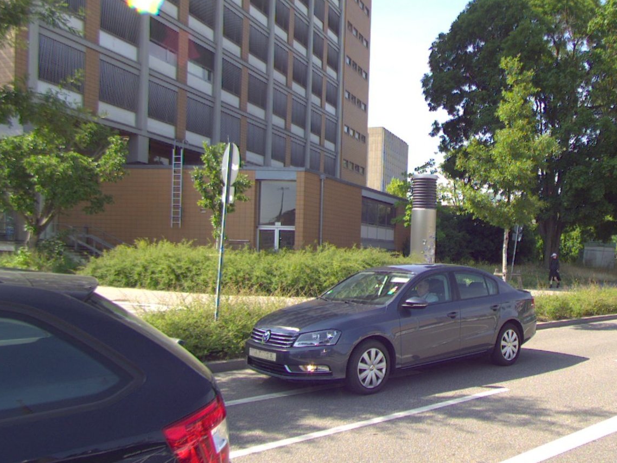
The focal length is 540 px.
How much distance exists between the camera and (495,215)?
485 inches

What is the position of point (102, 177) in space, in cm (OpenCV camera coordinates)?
(-849, -213, 2407)

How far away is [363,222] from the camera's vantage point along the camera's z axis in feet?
103

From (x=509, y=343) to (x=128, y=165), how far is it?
81.0ft

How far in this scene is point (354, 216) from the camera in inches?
1173

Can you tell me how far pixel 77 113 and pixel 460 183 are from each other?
30.6 feet

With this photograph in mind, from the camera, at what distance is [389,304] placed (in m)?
6.32

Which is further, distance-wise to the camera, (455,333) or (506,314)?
(506,314)

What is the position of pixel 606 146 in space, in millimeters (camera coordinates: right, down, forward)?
(16513, -4556, 28247)

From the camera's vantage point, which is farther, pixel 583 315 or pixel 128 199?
pixel 128 199

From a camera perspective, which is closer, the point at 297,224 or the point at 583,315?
the point at 583,315

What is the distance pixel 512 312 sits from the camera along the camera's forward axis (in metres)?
7.54

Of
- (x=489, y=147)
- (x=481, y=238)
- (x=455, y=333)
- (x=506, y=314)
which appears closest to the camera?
(x=455, y=333)

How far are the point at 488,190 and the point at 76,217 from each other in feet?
76.7

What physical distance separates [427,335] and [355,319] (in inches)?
42.5

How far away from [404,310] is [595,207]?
88.8ft

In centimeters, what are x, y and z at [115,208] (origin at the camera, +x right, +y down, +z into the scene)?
(-958, -107, 2885)

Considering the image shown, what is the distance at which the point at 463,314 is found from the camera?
6.96 meters

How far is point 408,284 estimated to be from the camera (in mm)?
6636

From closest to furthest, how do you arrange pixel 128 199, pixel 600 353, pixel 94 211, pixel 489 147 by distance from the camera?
pixel 600 353, pixel 489 147, pixel 94 211, pixel 128 199

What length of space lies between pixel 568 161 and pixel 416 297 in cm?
2879

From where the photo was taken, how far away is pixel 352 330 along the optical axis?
5.94 m

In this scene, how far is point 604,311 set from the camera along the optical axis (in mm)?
14596
